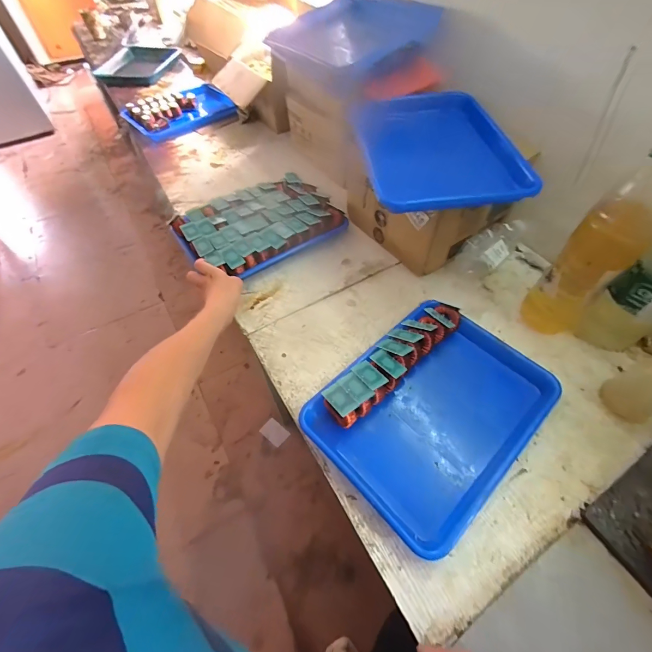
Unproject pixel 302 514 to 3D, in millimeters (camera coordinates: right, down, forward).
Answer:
(-72, 583, 1052)

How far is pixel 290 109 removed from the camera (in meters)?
0.897

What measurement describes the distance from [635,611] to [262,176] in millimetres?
1058

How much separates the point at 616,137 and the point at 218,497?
130.9cm

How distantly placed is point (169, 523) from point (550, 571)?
1078mm

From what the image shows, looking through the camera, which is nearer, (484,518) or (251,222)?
(484,518)

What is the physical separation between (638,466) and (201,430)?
1219mm

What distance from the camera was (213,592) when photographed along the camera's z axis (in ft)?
3.194

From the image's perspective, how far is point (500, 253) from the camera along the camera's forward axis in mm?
683

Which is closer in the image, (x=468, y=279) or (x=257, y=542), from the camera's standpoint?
(x=468, y=279)

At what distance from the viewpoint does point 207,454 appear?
120.6 centimetres

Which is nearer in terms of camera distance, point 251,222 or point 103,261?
point 251,222

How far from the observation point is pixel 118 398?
35.1 centimetres

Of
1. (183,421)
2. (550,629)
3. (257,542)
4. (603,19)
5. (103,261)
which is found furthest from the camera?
(103,261)

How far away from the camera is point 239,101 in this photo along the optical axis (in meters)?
0.989

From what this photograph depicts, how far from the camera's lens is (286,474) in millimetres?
1112

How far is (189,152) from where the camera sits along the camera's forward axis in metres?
1.018

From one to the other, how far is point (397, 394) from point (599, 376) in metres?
0.324

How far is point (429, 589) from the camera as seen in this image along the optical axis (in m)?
0.393

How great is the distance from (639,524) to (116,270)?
2.184 m

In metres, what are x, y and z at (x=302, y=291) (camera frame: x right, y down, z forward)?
(-0.046, -0.067, 0.664)

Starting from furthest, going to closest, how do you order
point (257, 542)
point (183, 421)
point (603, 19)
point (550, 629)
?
1. point (183, 421)
2. point (257, 542)
3. point (603, 19)
4. point (550, 629)

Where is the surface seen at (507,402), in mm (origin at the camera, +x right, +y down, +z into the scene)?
(265, 112, 495)
